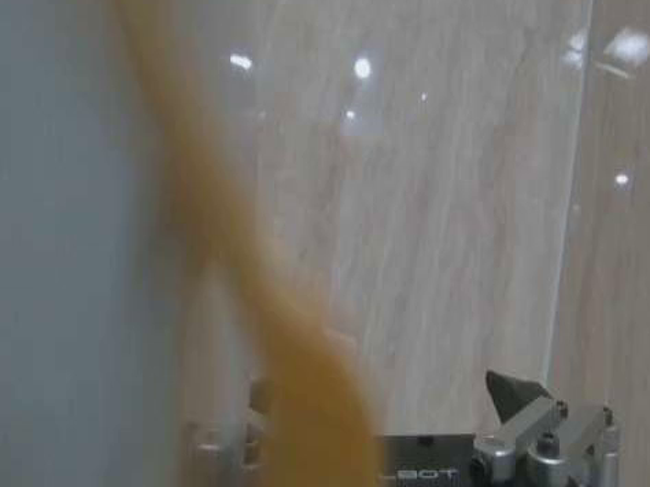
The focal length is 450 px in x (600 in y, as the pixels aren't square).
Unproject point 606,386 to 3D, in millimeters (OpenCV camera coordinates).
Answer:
(303, 115, 445)

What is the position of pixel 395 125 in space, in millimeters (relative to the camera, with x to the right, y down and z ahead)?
(88, -107, 537)

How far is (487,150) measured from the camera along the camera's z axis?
53.8 cm

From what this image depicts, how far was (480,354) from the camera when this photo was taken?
1.563 ft

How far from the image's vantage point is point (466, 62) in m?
0.566

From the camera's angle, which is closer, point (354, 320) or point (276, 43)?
point (354, 320)

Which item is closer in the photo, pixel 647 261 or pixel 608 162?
pixel 647 261

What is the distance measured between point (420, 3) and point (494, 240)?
259mm

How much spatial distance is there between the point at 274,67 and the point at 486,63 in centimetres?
27.3

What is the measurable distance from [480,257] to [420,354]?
0.115 metres

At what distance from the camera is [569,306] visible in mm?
494

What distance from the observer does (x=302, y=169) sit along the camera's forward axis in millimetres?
517

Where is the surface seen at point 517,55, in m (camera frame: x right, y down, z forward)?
(0.259, -0.188, 0.573)

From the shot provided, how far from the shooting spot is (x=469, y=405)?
0.463 meters

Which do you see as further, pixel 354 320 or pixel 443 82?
pixel 443 82

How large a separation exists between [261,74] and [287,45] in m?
0.044

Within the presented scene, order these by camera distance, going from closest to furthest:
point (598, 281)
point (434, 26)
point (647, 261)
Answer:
point (647, 261), point (598, 281), point (434, 26)

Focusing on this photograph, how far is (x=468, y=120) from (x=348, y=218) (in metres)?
0.185

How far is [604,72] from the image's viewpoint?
0.573 meters

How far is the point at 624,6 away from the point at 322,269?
0.498 meters

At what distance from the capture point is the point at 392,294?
1.599ft

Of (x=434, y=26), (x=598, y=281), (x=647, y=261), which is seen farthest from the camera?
(x=434, y=26)

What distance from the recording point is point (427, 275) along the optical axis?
495mm
